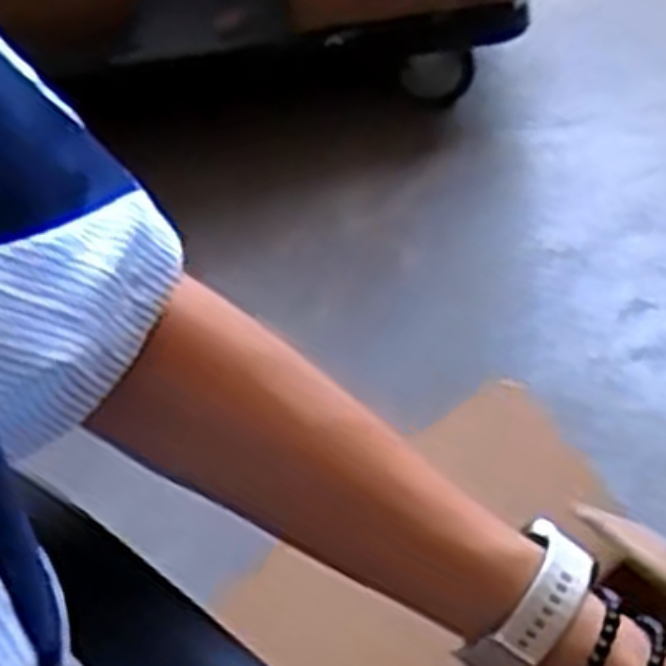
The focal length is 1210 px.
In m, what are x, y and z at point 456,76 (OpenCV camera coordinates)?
(0.168, -0.350, 1.633)

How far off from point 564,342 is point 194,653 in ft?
3.159

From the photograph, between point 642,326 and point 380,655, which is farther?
point 642,326

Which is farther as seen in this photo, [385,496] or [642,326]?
[642,326]

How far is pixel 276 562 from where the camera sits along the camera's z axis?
786 millimetres

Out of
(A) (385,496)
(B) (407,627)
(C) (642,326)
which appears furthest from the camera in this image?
(C) (642,326)

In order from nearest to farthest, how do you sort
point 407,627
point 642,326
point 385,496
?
1. point 385,496
2. point 407,627
3. point 642,326

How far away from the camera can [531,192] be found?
1.551 meters

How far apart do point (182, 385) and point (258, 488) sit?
52mm

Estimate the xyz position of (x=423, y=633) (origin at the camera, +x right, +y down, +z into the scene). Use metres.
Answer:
(0.057, 0.185, 0.764)

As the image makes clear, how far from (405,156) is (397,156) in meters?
0.011

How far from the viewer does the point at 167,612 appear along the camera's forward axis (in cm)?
47.5

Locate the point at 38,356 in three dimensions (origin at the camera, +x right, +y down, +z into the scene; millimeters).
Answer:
(-87, 6, 379)

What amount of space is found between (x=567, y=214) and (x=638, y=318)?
0.209 meters

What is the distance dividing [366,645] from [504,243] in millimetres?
818

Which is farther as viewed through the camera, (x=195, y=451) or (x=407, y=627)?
(x=407, y=627)

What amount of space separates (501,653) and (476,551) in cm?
4.8

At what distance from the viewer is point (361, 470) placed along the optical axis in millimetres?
472

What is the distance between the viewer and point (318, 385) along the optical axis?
0.472 meters

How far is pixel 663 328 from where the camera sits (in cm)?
135.5

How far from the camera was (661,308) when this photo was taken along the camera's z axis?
1381mm

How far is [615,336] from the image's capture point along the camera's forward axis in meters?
1.361

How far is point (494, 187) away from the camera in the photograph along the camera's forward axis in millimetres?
1575
